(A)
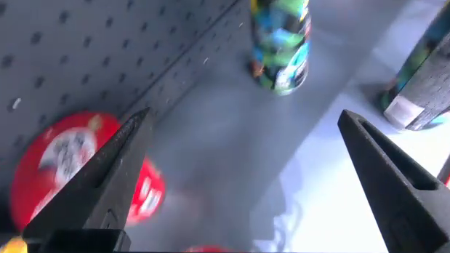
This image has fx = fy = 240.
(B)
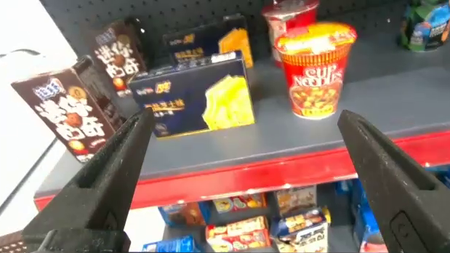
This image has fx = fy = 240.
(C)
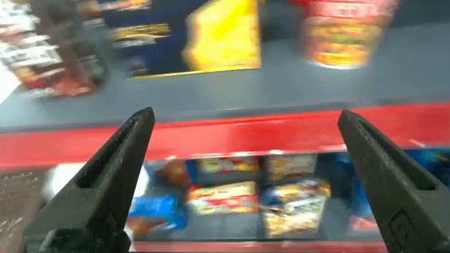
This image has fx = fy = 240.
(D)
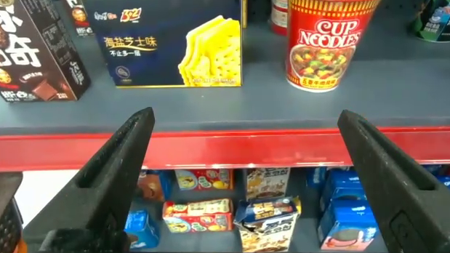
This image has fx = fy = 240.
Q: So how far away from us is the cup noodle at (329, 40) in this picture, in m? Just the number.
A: 0.231
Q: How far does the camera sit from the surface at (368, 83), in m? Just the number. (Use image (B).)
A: 0.377
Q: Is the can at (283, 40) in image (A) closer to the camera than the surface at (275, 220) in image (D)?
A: Yes
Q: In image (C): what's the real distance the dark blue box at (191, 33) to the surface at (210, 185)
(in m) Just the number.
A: 0.429
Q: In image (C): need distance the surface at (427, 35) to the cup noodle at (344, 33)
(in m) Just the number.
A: 0.139
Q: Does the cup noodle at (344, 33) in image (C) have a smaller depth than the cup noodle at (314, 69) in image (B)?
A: Yes
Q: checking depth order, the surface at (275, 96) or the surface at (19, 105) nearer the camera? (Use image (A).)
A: surface at (19, 105)
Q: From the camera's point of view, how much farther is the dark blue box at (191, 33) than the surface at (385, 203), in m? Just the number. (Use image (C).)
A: 0.163
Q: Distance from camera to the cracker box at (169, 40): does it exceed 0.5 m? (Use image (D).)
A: No
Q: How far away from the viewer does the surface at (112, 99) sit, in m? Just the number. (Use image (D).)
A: 0.286
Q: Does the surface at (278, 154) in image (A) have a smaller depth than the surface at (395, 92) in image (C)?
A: No
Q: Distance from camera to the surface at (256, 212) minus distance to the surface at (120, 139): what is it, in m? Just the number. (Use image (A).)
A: 0.155
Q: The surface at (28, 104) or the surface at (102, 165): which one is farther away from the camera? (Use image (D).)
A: surface at (28, 104)
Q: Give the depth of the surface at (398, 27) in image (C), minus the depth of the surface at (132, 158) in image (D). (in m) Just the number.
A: 0.201
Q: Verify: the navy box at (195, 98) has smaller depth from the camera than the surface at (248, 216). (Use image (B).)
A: Yes
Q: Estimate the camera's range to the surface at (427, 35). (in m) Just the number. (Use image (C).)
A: 0.281
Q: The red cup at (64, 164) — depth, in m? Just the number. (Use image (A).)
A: 0.197
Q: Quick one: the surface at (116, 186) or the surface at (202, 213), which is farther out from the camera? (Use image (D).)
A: surface at (202, 213)
